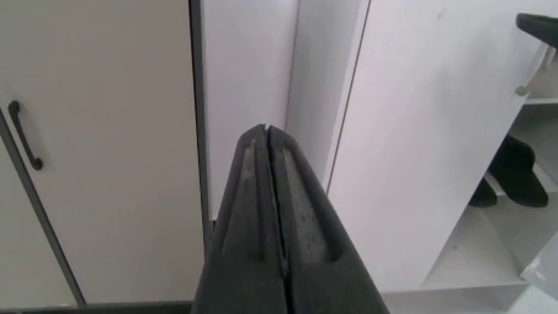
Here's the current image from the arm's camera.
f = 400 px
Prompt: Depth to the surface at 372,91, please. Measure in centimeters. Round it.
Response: I'd estimate 45 cm.

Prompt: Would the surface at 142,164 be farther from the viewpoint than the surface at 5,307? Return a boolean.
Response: false

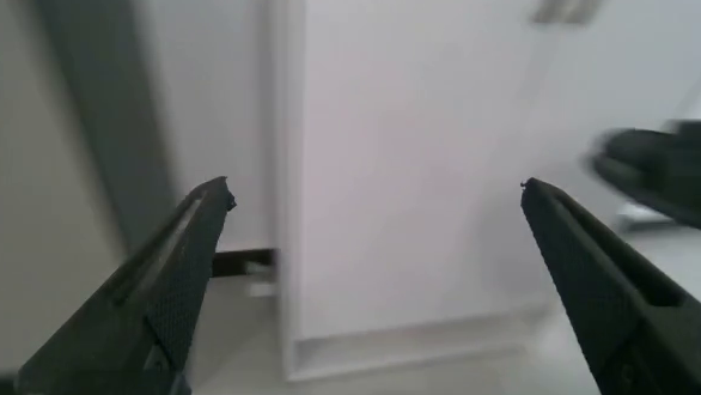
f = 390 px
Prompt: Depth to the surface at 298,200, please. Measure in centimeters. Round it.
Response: I'd estimate 36 cm.

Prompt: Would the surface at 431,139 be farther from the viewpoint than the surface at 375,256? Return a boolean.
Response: false

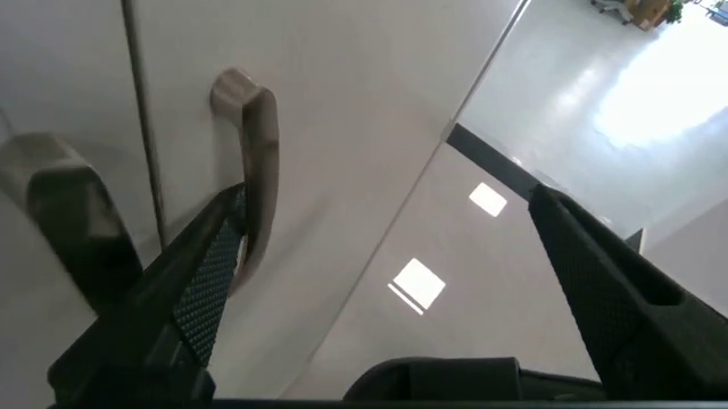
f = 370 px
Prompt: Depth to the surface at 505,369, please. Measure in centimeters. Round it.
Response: I'd estimate 27 cm.

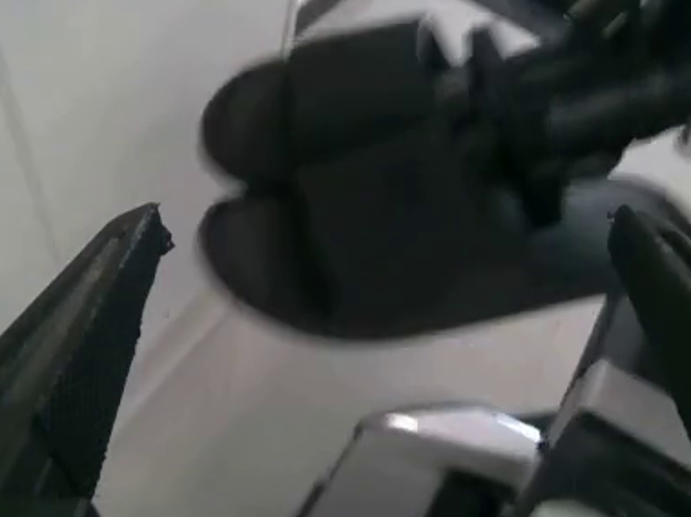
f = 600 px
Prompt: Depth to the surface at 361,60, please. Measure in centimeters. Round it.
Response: I'd estimate 32 cm.

